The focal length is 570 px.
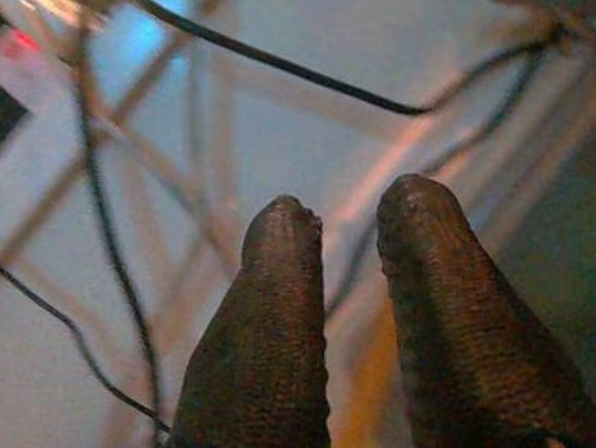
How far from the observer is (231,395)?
6.2 centimetres

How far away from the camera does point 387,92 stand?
374 mm

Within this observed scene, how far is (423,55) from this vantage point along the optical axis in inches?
14.58

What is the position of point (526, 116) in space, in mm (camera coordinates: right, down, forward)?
(143, -67, 346)

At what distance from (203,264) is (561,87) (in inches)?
10.03

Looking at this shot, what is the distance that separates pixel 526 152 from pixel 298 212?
0.879 ft

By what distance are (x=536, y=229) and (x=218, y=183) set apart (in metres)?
0.197

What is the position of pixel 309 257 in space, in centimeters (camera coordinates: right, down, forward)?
(0.2, 0.5, 8.4)

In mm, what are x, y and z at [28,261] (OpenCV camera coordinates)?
(-171, 24, 365)

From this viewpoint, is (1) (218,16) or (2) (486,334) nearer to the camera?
(2) (486,334)

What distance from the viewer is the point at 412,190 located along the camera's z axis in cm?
9.2

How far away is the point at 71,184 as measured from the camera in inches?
14.03

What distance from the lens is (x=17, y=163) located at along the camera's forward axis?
0.340 metres

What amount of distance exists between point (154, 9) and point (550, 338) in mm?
260

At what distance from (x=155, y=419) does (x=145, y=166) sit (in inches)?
6.40

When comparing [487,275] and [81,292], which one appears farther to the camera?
[81,292]

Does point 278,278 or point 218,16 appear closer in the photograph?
point 278,278

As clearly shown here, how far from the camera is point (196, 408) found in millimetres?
62

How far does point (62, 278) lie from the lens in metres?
0.368

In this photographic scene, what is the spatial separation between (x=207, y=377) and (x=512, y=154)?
30.9 centimetres

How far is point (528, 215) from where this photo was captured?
0.308 meters
